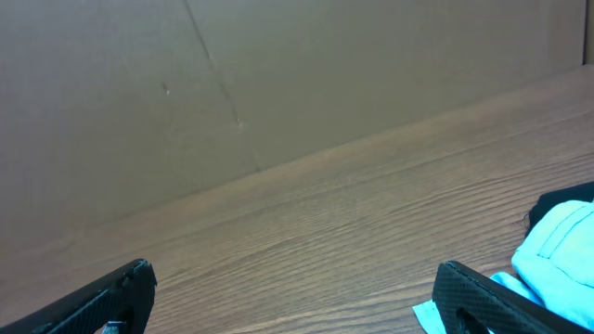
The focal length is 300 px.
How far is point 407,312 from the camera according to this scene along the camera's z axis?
269mm

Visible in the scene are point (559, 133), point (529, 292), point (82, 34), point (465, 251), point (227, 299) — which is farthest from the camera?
point (82, 34)

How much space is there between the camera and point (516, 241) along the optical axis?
0.294 meters

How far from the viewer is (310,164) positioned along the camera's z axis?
0.604 m

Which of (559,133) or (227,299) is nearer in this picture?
(227,299)

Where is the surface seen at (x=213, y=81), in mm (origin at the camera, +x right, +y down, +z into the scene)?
(-154, -160, 569)

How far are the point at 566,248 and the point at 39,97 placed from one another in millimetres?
800

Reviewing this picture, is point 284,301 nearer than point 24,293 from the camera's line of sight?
Yes

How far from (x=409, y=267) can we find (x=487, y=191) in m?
0.151

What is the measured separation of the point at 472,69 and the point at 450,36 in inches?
3.16

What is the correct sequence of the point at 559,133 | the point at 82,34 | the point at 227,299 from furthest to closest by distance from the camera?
the point at 82,34 > the point at 559,133 > the point at 227,299

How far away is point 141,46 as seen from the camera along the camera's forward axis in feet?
1.761

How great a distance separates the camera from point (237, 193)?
0.600 m

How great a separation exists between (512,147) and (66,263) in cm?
80.5

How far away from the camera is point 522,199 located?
1.109ft

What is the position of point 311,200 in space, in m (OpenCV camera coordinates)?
(0.027, 0.056, 0.485)

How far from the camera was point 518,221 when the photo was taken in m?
0.314

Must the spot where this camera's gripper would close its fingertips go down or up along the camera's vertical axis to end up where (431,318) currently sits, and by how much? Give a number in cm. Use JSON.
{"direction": "down", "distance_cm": 9.5}

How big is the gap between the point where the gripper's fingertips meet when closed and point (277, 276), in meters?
0.286

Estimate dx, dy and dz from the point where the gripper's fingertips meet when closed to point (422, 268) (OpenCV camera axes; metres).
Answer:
(0.131, 0.070, 0.209)

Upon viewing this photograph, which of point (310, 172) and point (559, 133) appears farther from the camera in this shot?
point (310, 172)

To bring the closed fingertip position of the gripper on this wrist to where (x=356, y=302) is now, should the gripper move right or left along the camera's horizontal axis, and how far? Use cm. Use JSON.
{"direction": "right", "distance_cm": 6.2}

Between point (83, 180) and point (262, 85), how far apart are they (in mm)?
442

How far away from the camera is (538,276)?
9.06 inches

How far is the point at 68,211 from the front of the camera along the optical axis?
26.88 inches

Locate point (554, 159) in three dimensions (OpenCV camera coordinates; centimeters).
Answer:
(32.9, -0.8, 37.7)

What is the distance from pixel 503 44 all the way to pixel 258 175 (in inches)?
21.00
